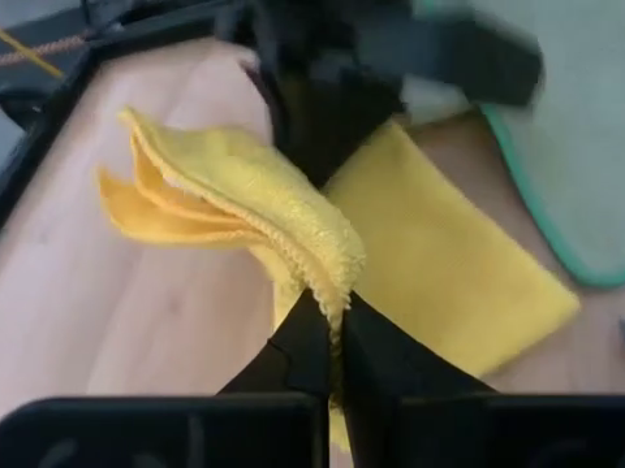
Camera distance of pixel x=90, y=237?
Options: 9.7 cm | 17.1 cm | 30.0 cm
30.0 cm

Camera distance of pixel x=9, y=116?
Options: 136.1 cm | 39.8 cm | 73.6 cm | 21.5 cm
39.8 cm

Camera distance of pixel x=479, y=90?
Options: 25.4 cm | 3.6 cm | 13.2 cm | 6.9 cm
13.2 cm

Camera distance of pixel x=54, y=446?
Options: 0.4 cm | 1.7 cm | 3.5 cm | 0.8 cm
3.5 cm

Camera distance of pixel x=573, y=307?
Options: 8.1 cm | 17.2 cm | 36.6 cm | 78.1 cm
17.2 cm

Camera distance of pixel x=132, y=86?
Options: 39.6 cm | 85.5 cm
39.6 cm

